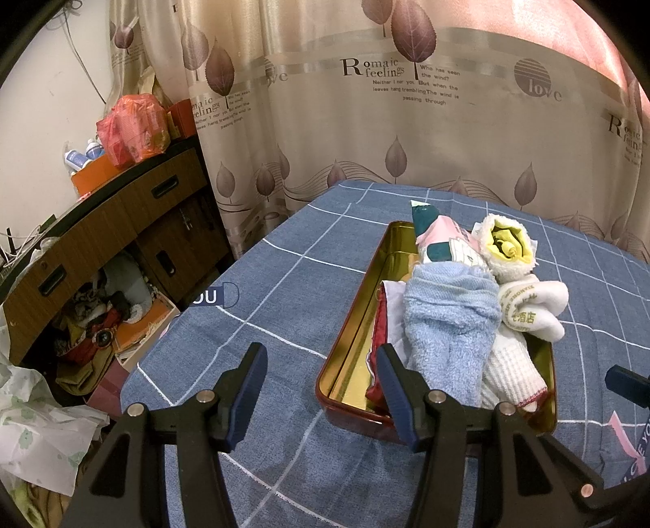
[request] Who's closer to the camera, the surface at (211, 101) or the surface at (495, 112)?
[reply] the surface at (495, 112)
[request] Determine whether the surface at (185, 347) or the surface at (438, 160) is closer to the camera.
[reply] the surface at (185, 347)
[request] How far is the surface at (438, 160) away from the surface at (213, 398)?
[reply] about 517 millimeters
[request] What's the distance to the surface at (171, 428) from the camera position?
[reply] about 61 millimeters
[request] Going by depth from the camera, is the surface at (213, 398) the nearer one relative to the surface at (352, 165)?
[reply] yes
[request] Give the 3D distance separating the surface at (352, 165) and the surface at (495, 112).
[reply] about 338 millimeters
